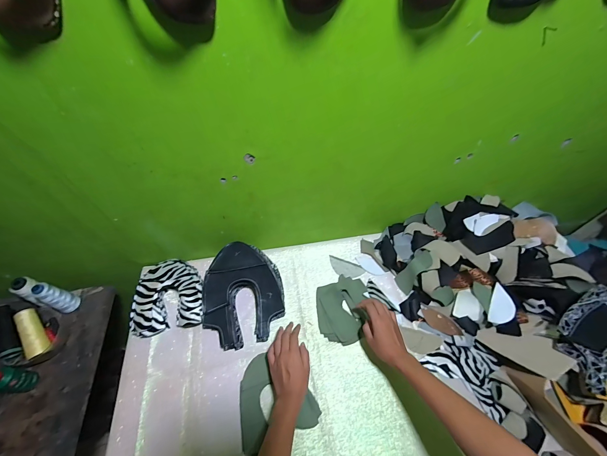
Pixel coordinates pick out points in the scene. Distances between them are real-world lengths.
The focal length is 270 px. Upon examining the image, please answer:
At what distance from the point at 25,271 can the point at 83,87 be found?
0.694 meters

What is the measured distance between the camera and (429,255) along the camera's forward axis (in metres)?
0.677

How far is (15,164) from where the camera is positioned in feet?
1.527

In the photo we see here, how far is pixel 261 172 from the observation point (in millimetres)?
547

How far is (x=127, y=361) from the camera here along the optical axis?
617 millimetres

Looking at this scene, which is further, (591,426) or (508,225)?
(508,225)

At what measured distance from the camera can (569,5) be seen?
14.87 inches

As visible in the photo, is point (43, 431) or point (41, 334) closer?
point (43, 431)

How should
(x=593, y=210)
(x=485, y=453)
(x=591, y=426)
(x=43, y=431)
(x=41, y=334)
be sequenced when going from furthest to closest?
1. (x=593, y=210)
2. (x=41, y=334)
3. (x=43, y=431)
4. (x=591, y=426)
5. (x=485, y=453)

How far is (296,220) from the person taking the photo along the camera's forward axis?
711 millimetres

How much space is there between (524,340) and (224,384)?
0.672 m

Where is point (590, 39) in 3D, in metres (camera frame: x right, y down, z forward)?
(0.457, -0.300, 0.424)

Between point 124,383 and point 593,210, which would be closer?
point 124,383

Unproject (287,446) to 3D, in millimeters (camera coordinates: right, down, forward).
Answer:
(-25, 340, 415)

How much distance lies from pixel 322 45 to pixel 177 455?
775 millimetres

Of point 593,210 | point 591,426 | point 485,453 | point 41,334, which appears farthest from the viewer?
point 593,210

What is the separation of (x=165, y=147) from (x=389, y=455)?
724 millimetres

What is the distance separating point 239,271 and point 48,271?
61.3cm

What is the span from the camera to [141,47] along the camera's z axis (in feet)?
1.115

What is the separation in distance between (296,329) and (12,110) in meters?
0.598

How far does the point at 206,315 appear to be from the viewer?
64.1cm

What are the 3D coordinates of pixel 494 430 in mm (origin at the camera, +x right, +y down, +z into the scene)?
(251, 265, 350)

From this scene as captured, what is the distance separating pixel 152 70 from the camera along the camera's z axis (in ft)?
1.200
